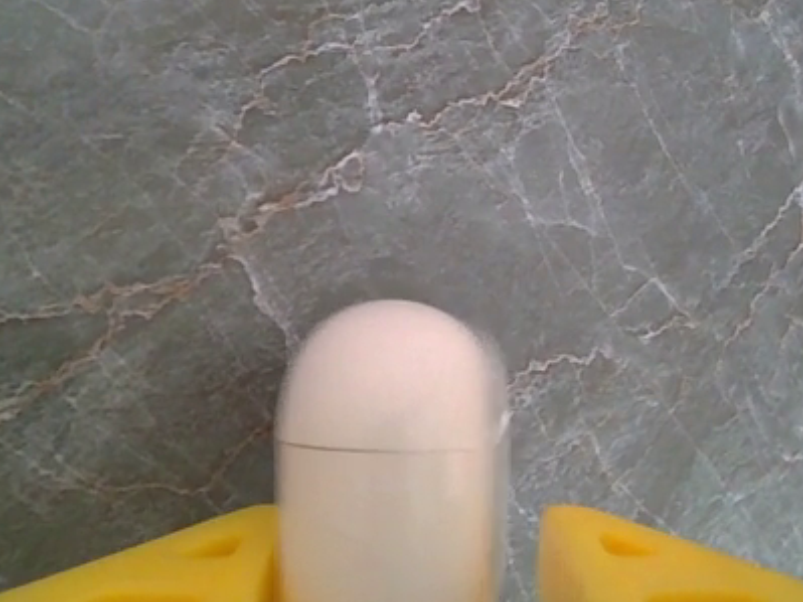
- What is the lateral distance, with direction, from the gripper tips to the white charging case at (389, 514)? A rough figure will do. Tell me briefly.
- Around 3 mm left.
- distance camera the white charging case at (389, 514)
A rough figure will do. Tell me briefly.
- Close to 81 mm.
